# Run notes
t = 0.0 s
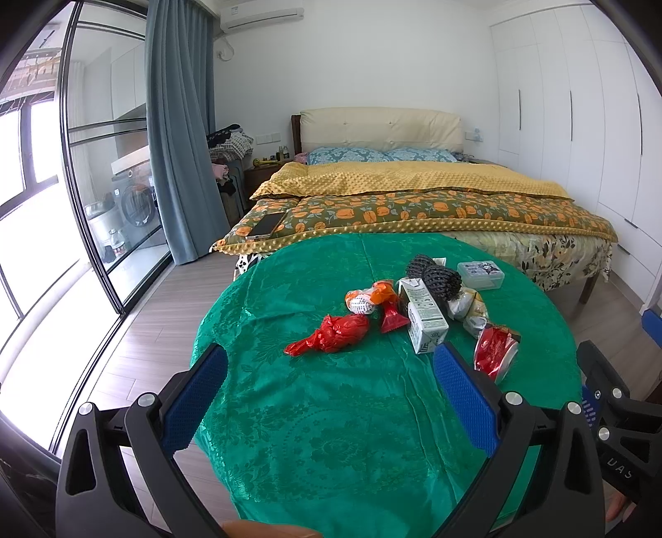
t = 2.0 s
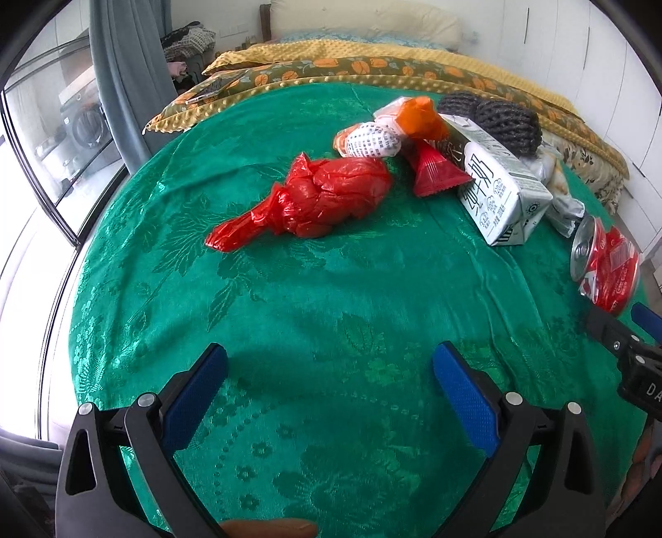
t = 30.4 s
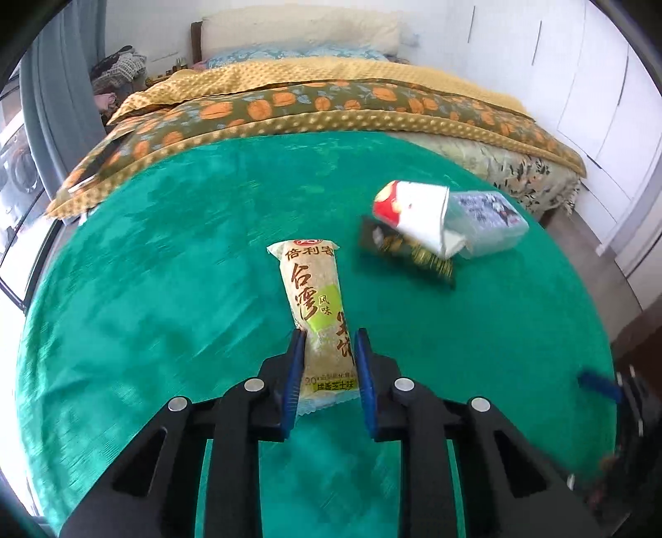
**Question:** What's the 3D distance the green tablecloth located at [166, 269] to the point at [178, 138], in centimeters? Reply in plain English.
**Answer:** I'd say 23.7 centimetres.

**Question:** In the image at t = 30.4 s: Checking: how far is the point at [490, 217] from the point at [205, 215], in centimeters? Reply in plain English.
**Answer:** My estimate is 26.2 centimetres.

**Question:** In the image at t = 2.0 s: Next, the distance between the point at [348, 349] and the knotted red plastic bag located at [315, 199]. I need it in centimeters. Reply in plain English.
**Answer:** The distance is about 8.1 centimetres.

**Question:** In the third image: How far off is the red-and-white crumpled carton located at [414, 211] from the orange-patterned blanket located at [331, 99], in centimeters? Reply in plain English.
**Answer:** About 30.5 centimetres, straight-line.

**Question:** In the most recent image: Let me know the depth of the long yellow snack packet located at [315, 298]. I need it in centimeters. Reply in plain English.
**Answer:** Roughly 11.4 centimetres from the viewpoint.

